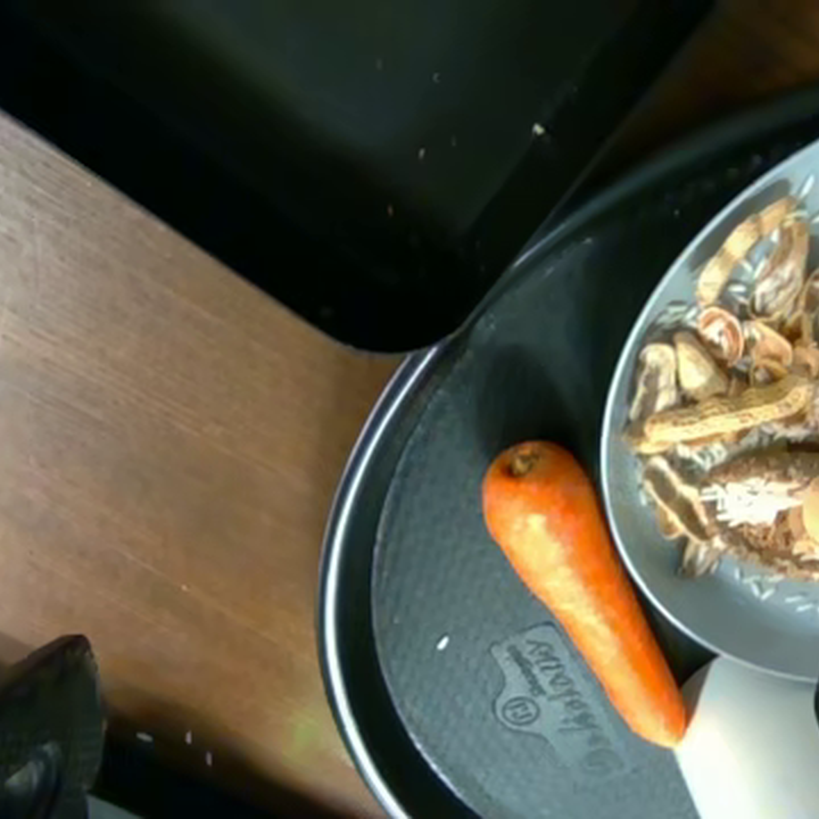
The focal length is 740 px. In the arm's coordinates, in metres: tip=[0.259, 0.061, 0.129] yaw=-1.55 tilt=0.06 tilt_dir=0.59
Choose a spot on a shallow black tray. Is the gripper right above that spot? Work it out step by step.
Shallow black tray: pixel (501, 387)
Going straight down, the gripper lands at: (480, 356)
Error right in the picture ~ 0.006 m
Error up in the picture ~ -0.010 m
Picture right, in the arm's axes = (cos(yaw), sin(yaw)) = (cos(-1.55), sin(-1.55)) = (0.021, -1.000)
Picture up, in the arm's axes = (-sin(yaw), cos(yaw)) = (1.000, 0.021)
Move = error right * picture right + error up * picture up = 0.006 * (0.021, -1.000) + (-0.010) * (1.000, 0.021) = (-0.010, -0.006) m
Goal = tip + move = (0.259, 0.061) + (-0.010, -0.006) = (0.249, 0.055) m
Distance to move = sqrt((-0.010)**2 + (-0.006)**2) = 0.012 m
Lined up (within 0.02 m)? 0.012 < 0.02, so yes
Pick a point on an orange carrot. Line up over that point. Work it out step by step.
Orange carrot: pixel (542, 510)
Going straight down, the gripper lands at: (480, 356)
Error right in the picture ~ 0.018 m
Error up in the picture ~ -0.038 m
Picture right, in the arm's axes = (cos(yaw), sin(yaw)) = (cos(-1.55), sin(-1.55)) = (0.021, -1.000)
Picture up, in the arm's axes = (-sin(yaw), cos(yaw)) = (1.000, 0.021)
Move = error right * picture right + error up * picture up = 0.018 * (0.021, -1.000) + (-0.038) * (1.000, 0.021) = (-0.038, -0.019) m
Goal = tip + move = (0.259, 0.061) + (-0.038, -0.019) = (0.221, 0.042) m
Distance to move = sqrt((-0.038)**2 + (-0.019)**2) = 0.042 m
Lined up before moving (within 0.02 m)? 0.042 >= 0.02, so no
